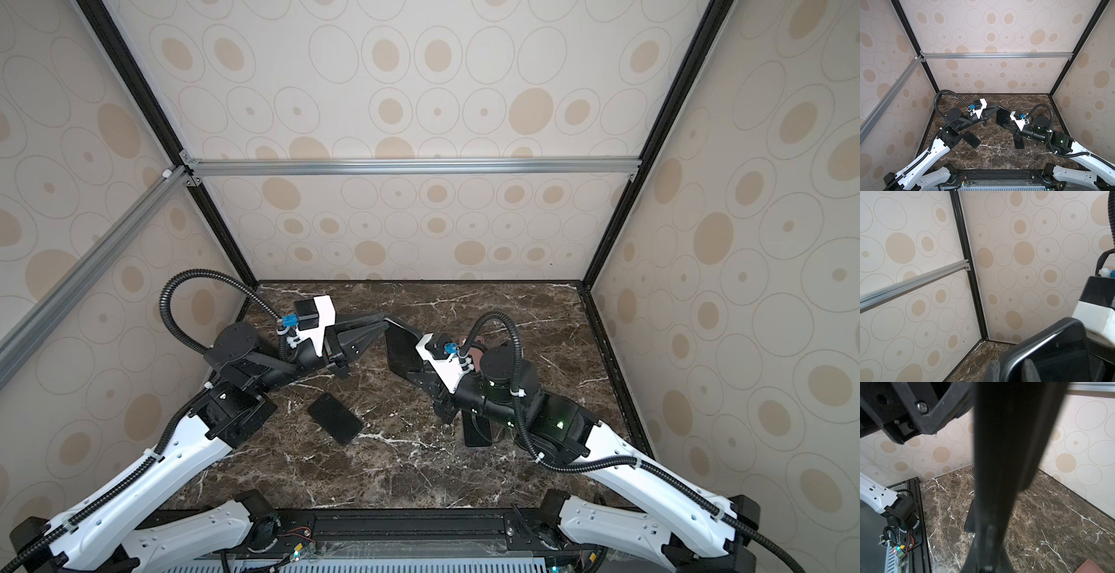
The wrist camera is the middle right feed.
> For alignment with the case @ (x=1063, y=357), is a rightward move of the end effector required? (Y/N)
Y.
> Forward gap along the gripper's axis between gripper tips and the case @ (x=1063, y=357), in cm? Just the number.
1.2
